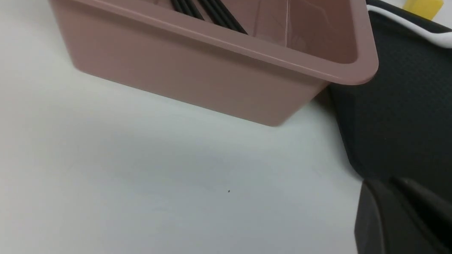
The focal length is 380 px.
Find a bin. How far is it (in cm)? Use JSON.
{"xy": [202, 64], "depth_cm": 24.7}
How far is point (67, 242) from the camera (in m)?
0.203
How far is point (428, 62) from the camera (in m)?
0.445
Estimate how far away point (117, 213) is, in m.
0.221
